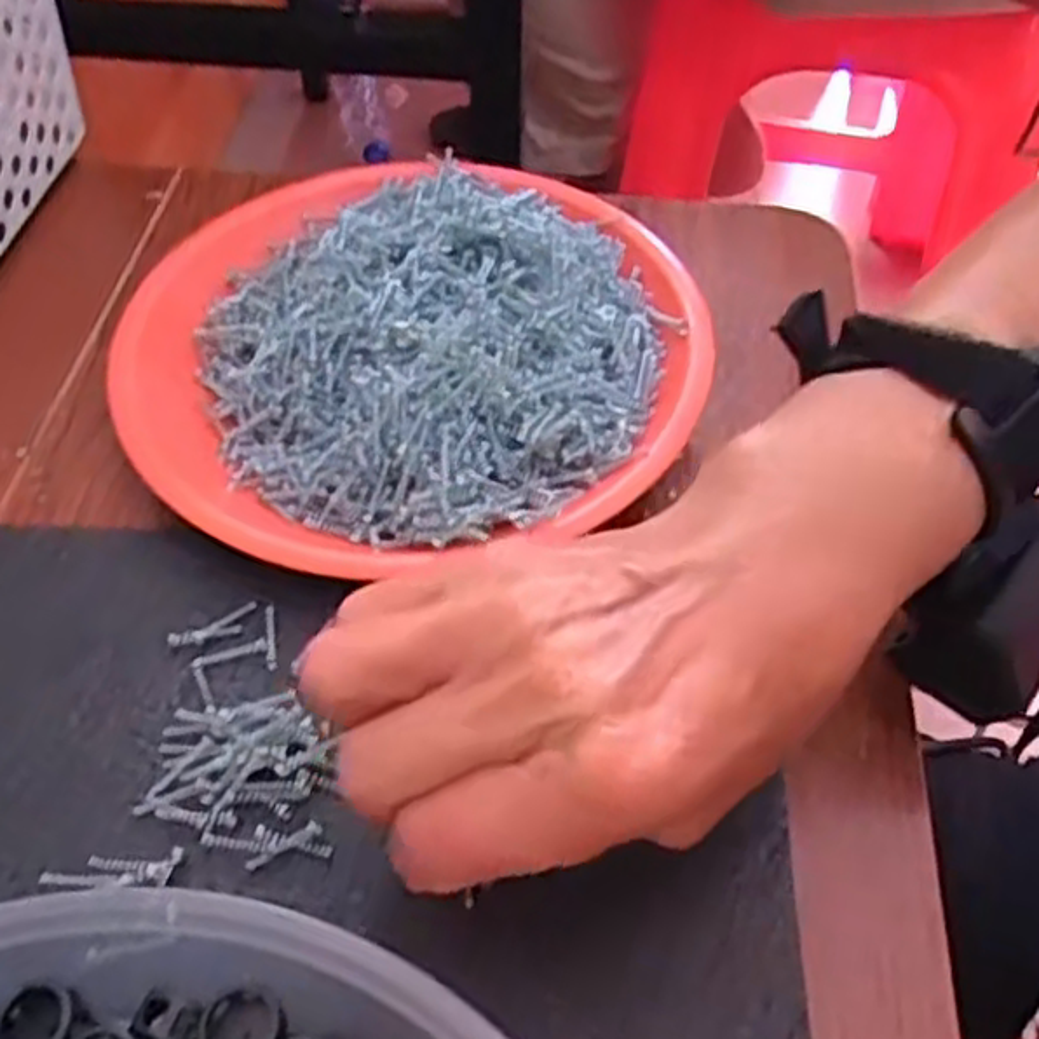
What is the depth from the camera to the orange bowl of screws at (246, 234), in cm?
35.3
